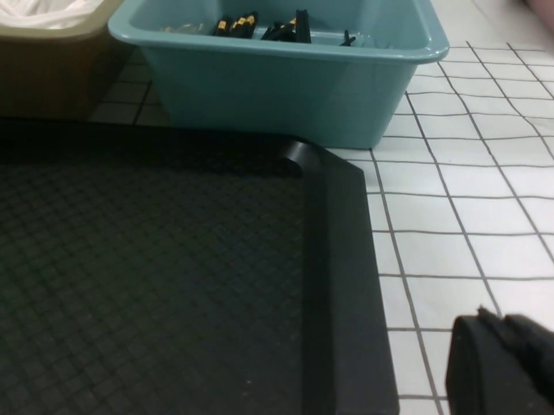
Check: the point at (x=363, y=341) nearer than 10 cm to camera?
(1) No
(2) Yes
Answer: (1) No
Which of these is closer to the viewer: the point at (x=498, y=183) or the point at (x=521, y=309)?
(1) the point at (x=521, y=309)
(2) the point at (x=498, y=183)
Answer: (1) the point at (x=521, y=309)
Which has the larger distance to the camera, the point at (x=315, y=320) or the point at (x=220, y=70)?
(1) the point at (x=315, y=320)
(2) the point at (x=220, y=70)
Answer: (2) the point at (x=220, y=70)
dist the point at (x=521, y=309) to the point at (x=220, y=70)?
(1) 48.5 cm
(2) 24.0 cm
(3) 198.2 cm
(4) 98.0 cm
Answer: (2) 24.0 cm
